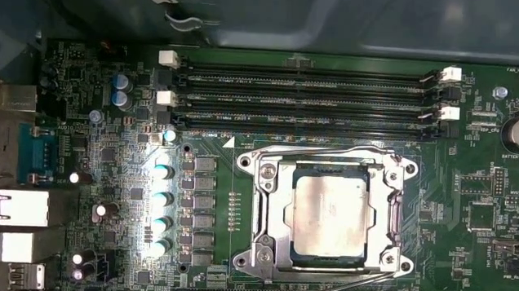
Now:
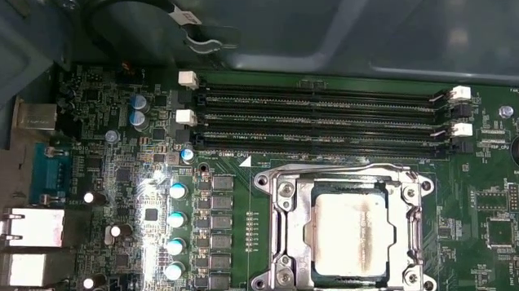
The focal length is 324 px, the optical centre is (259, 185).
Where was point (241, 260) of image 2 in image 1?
[223, 238]
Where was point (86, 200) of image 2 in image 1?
[72, 180]
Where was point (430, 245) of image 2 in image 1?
[410, 228]
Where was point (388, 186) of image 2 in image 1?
[370, 169]
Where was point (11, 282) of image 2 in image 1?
[2, 258]
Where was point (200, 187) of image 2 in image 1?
[183, 167]
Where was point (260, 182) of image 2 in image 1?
[243, 163]
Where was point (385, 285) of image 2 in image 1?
[362, 265]
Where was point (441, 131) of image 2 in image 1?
[429, 114]
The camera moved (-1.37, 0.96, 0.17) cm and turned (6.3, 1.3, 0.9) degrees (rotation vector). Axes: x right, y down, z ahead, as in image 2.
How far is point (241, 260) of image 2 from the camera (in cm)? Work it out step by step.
Same point in image 1: (223, 238)
Lens distortion: small
With the camera's turn undone = (223, 238) rotated by (-6.3, -1.3, -0.9) degrees = (216, 276)
Disparity in x = 216 − 241 = -25 px
Pixels from centre = 216 − 259 = -43 px
Depth = (focal length × move right − pixels from centre × move ahead) ÷ disparity = (324 × (-1.37) − (-43) × 0.17) ÷ (-25) = (-443.88 − (-7.31)) ÷ (-25) = -436.57 ÷ (-25) = 17.5 cm
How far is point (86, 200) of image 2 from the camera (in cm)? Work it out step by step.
Same point in image 1: (72, 180)
Lens distortion: small
With the camera's turn undone = (72, 180) rotated by (-6.3, -1.3, -0.9) degrees = (61, 219)
Disparity in x = 61 − 86 = -25 px
Pixels from centre = 61 − 259 = -198 px
Depth = (focal length × move right − pixels from centre × move ahead) ÷ disparity = (324 × (-1.37) − (-198) × 0.17) ÷ (-25) = (-443.88 − (-33.66)) ÷ (-25) = -410.22 ÷ (-25) = 16.4 cm
